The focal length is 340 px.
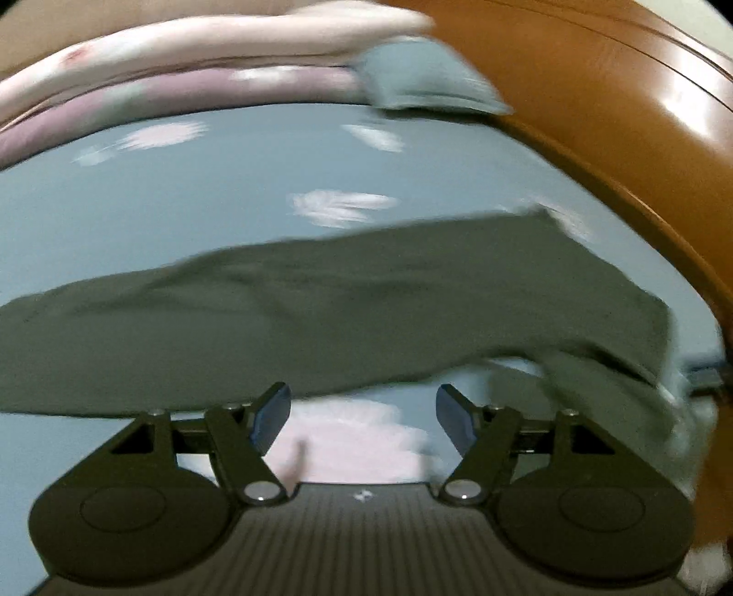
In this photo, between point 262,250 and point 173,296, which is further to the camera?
point 262,250

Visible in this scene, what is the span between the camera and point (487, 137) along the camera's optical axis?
773mm

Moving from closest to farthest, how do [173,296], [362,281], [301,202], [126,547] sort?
[126,547], [173,296], [362,281], [301,202]

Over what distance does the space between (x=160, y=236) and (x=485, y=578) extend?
14.21 inches

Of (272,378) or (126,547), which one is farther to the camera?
(272,378)

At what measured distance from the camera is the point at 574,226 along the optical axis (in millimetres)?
517

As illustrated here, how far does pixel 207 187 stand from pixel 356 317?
262 millimetres

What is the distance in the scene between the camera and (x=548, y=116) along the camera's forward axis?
2.418ft

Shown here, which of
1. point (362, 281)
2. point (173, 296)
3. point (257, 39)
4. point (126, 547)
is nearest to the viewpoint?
point (126, 547)

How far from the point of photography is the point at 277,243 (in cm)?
31.5

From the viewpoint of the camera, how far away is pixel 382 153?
0.525 meters

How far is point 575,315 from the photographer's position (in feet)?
1.061

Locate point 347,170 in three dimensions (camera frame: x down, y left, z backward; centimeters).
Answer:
(-19.7, 2.2, -45.6)

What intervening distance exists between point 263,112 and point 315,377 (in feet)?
2.013

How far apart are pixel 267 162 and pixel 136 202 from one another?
191mm

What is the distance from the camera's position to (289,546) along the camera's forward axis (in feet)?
0.153

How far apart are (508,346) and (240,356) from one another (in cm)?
21.7

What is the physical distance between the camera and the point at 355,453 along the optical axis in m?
0.200

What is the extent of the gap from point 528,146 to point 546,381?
833mm

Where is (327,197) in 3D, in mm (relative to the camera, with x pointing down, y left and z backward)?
(-135, 43, -395)

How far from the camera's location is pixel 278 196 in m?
0.378

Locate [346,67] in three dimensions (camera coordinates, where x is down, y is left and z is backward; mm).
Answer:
(-616, 42, -711)
